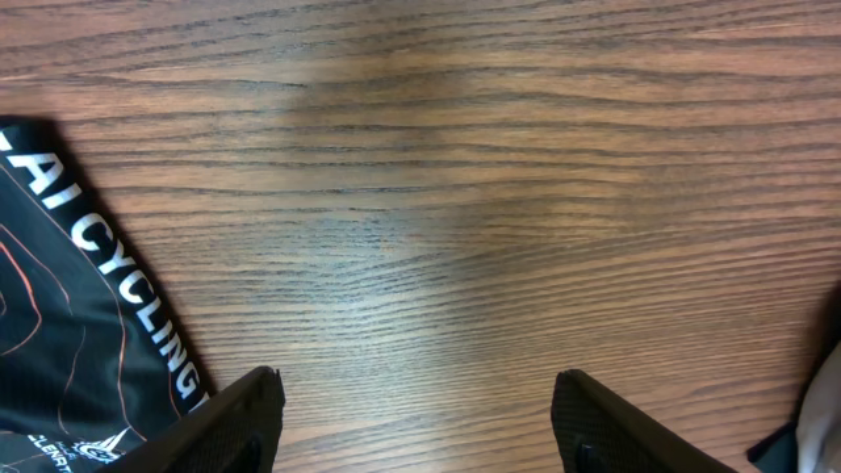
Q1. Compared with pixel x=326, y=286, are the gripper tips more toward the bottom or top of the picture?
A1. bottom

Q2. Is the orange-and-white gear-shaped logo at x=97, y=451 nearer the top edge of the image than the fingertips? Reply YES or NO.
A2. NO

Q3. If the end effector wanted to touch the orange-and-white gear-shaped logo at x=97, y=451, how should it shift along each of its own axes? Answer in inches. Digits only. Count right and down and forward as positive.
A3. -5.4, 3.5, 2.1

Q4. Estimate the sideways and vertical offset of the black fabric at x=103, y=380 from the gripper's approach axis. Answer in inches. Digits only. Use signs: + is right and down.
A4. -4.9, 2.0

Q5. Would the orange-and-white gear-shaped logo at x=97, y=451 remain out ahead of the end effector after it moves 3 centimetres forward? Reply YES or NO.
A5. YES

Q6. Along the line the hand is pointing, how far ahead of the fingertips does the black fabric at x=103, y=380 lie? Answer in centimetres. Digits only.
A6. 5.6

